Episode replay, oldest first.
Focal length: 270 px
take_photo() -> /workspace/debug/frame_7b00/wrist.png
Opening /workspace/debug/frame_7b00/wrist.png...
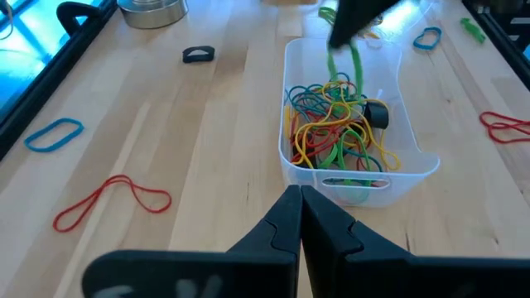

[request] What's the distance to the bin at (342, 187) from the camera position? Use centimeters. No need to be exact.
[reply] 24
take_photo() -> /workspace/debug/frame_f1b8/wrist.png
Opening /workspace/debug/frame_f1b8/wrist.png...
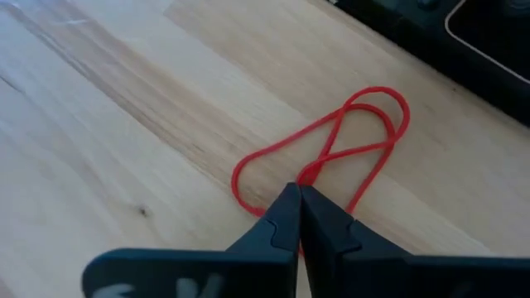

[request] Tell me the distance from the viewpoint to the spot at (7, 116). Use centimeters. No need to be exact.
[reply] 12
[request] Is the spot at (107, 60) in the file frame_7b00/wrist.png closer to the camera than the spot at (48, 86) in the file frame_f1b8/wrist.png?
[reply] nope
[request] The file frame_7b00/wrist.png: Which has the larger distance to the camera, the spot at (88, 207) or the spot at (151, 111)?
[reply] spot at (151, 111)
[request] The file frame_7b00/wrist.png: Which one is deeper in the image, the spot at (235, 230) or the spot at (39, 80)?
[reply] spot at (39, 80)
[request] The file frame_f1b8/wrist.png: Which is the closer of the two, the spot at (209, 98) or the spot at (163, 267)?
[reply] spot at (163, 267)
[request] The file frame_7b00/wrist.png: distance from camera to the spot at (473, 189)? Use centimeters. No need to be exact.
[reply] 29
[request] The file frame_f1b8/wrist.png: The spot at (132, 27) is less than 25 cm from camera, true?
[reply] yep
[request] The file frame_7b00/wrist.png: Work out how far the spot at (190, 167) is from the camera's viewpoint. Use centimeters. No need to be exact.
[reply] 32
